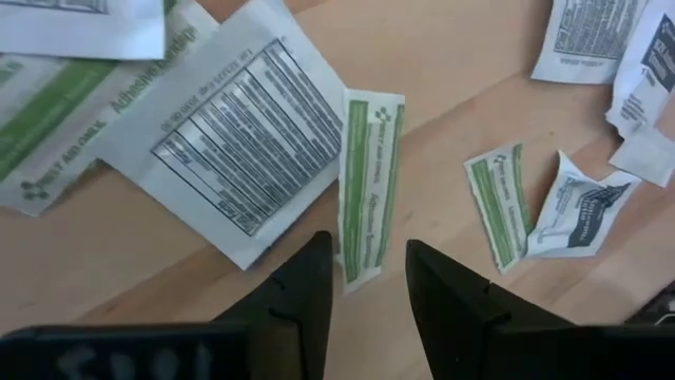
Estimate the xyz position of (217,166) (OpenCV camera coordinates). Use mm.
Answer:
(-32, -7, 88)

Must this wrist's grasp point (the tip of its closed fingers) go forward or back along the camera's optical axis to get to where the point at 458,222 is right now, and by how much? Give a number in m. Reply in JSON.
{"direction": "forward", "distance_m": 0.020}

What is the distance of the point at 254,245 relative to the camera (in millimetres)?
99

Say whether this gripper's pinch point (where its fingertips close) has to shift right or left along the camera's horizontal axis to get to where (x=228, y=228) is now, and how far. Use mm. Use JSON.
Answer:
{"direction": "left", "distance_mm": 41}

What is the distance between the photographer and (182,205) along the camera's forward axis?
0.288ft

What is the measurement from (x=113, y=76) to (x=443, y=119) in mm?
92

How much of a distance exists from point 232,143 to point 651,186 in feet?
0.70

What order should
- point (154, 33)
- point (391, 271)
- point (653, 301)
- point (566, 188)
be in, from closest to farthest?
point (154, 33) → point (391, 271) → point (566, 188) → point (653, 301)

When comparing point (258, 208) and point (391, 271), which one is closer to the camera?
point (258, 208)

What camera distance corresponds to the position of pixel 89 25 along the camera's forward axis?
68 mm

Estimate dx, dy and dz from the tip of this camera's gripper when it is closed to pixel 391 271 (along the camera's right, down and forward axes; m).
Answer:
(0.008, 0.009, 0.014)

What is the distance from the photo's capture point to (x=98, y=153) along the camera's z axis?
0.08 meters

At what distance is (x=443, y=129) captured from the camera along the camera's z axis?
0.372 feet

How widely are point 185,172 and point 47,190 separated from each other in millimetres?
28

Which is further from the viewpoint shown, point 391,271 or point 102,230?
point 391,271

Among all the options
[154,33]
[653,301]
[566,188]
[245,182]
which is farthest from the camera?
[653,301]

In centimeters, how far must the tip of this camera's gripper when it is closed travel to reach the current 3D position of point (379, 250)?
0.8

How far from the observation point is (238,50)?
0.268ft

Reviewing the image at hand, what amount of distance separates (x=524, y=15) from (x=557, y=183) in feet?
0.23

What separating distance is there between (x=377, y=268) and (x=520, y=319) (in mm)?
63

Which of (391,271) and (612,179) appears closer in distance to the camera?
(391,271)

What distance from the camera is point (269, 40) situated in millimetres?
84

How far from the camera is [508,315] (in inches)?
2.41

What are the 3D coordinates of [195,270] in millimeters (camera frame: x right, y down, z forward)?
(-40, 22, 94)

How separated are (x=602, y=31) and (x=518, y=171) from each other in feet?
0.20

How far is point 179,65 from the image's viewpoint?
0.08 metres

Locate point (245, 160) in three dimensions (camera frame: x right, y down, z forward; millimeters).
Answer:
(-25, -8, 90)
